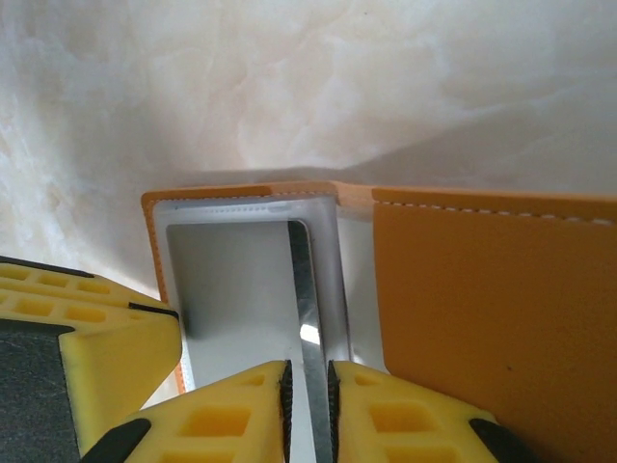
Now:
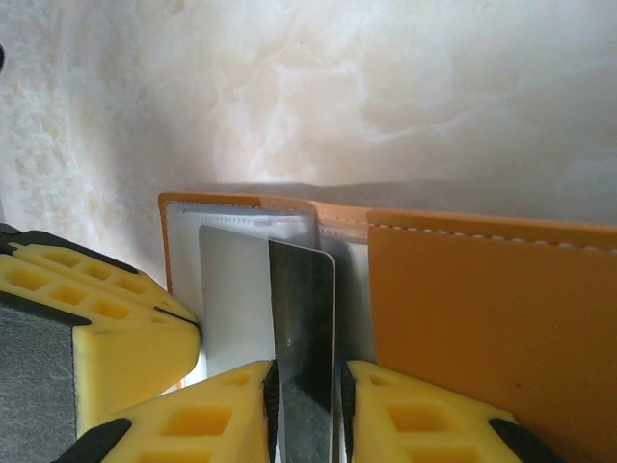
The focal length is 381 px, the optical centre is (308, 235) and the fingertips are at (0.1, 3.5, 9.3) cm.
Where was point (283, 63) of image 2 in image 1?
[340, 34]
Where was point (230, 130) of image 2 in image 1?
[264, 109]
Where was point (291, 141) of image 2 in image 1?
[348, 119]
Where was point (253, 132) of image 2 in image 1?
[295, 110]
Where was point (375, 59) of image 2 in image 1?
[461, 32]
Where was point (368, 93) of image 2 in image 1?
[451, 67]
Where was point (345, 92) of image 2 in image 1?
[422, 66]
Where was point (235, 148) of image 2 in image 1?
[270, 128]
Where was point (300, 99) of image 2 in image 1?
[361, 74]
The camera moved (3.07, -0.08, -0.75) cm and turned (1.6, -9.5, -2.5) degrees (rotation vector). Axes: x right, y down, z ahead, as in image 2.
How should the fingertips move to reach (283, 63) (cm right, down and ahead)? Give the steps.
Match in image 1: (340, 34)
Lens distortion: small
With the camera's turn undone = (340, 34) rotated by (-1.6, 9.5, 2.5) degrees = (413, 45)
Parallax in x = 413 − 283 = 130 px
Pixels from centre = 413 − 308 = 105 px
Depth = (focal length × move right − pixels from centre × move ahead) ÷ parallax = (381 × 3.07 − 105 × (-0.75)) ÷ 130 = (1169.67 − (-78.75)) ÷ 130 = 1248.42 ÷ 130 = 9.6 cm
Right of the camera = (x − centre x) × depth ÷ focal length = (283 − 308) × 9.6 ÷ 381 = -0.6 cm
Down from the camera = (y − centre y) × depth ÷ focal length = (63 − 235) × 9.6 ÷ 381 = -4.3 cm
Offset = (right, down, depth) − fingertips = (-0.6, -4.3, 9.6) − (0.1, 3.5, 9.3) = (-0.7, -7.8, 0.3) cm
Would closing now pinch that exact spot? no
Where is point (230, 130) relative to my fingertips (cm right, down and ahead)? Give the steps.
Match in image 1: (264, 109)
Lens distortion: small
With the camera's turn undone = (264, 109) rotated by (-1.6, 9.5, 2.5) degrees = (333, 121)
Parallax in x = 333 − 230 = 103 px
Pixels from centre = 333 − 308 = 25 px
Depth = (focal length × move right − pixels from centre × move ahead) ÷ parallax = (381 × 3.07 − 25 × (-0.75)) ÷ 103 = (1169.67 − (-18.75)) ÷ 103 = 1188.42 ÷ 103 = 11.5 cm
Right of the camera = (x − centre x) × depth ÷ focal length = (230 − 308) × 11.5 ÷ 381 = -2.4 cm
Down from the camera = (y − centre y) × depth ÷ focal length = (130 − 235) × 11.5 ÷ 381 = -3.2 cm
Offset = (right, down, depth) − fingertips = (-2.4, -3.2, 11.5) − (0.1, 3.5, 9.3) = (-2.5, -6.7, 2.2) cm
Would closing now pinch that exact spot? no
